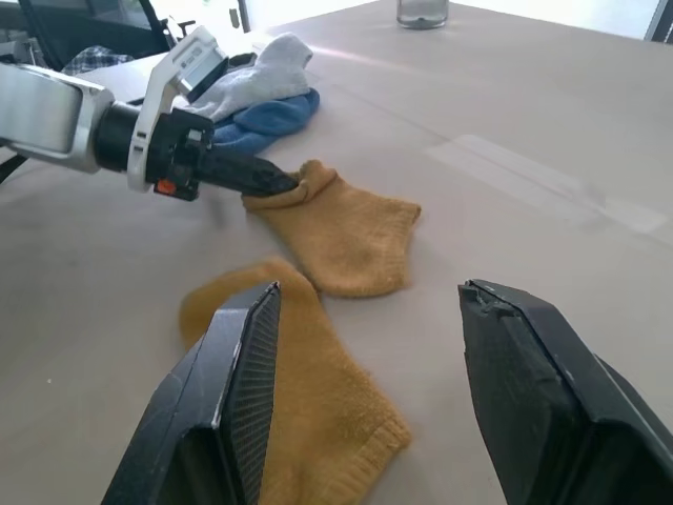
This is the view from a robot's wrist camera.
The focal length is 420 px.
far object the point at <39, 109> vs the point at <406, 118> = the point at <406, 118>
lens-to-point at <339, 311> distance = 24.0 cm
the point at <302, 83> distance to camera = 44.8 cm
depth to the point at <472, 307> = 9.2 cm
measured depth of the point at <392, 113> = 43.1 cm
the point at <221, 365> depth from viewpoint = 6.7 cm
line length the point at <392, 113> to the point at <221, 365> = 40.8 cm
straight-line distance the point at <39, 109> to the point at <472, 307> = 28.5 cm
